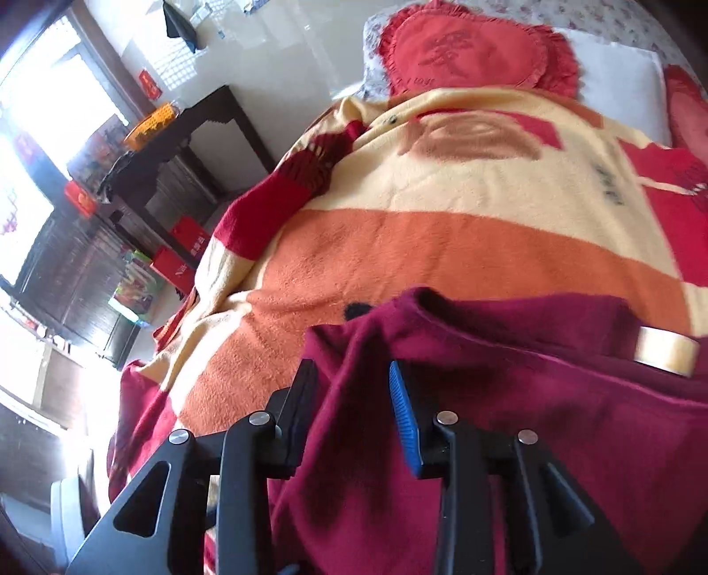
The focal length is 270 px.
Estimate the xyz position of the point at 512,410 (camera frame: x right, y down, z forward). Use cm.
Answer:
(6.7, 4.8, 9.4)

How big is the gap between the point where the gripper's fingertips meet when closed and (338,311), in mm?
56

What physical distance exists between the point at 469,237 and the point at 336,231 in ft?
0.34

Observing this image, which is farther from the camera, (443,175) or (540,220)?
(443,175)

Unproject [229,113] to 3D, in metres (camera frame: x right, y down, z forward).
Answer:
(-0.695, -1.023, 1.139)

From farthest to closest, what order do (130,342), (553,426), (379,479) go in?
(130,342), (379,479), (553,426)

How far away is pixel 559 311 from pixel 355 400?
103 millimetres

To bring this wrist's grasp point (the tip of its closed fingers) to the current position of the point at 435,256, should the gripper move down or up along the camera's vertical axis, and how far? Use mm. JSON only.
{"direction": "up", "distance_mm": 61}

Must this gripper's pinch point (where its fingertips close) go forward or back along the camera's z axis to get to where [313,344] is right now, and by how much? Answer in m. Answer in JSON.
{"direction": "forward", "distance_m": 0.034}

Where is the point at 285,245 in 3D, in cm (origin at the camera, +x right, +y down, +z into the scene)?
(-6.0, -4.5, 22.8)

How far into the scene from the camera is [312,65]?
858 mm

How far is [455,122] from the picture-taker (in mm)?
204

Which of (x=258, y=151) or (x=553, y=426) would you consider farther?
(x=258, y=151)

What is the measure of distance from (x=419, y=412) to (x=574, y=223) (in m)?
0.15

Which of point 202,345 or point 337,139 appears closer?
point 202,345

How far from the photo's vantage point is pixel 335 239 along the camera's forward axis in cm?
20.6

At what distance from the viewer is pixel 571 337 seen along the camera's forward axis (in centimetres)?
8.6

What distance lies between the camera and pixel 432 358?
0.355 ft

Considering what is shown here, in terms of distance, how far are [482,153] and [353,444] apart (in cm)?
21.4

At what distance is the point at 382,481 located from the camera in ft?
0.37

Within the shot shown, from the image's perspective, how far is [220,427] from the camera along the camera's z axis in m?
0.18

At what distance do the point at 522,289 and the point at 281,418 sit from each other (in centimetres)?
13.0

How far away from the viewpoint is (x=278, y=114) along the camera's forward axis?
1179mm

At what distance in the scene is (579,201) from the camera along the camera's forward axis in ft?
0.41

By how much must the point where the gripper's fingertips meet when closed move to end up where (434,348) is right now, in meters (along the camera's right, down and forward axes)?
(0.032, -0.015, -0.021)

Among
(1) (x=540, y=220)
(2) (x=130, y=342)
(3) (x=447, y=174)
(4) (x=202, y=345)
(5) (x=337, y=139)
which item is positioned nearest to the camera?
(1) (x=540, y=220)

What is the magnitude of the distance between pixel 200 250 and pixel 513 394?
4.995ft
